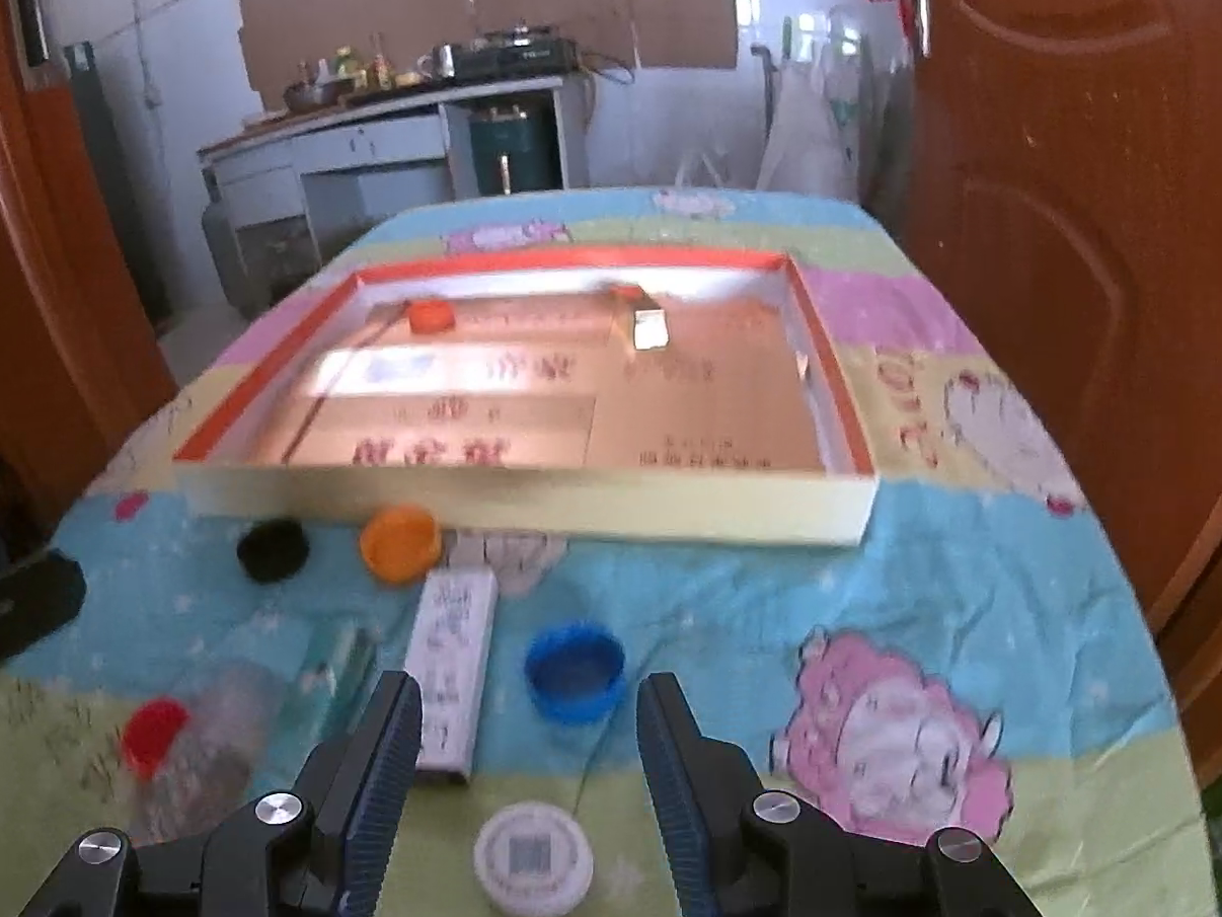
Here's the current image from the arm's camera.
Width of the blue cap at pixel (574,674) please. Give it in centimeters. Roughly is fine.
Approx. 3 centimeters
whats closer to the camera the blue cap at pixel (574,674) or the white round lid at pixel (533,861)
The white round lid
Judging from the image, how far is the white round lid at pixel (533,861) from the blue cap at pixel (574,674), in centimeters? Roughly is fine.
Approx. 6 centimeters
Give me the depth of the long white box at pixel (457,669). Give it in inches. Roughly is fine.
Approx. 7 inches
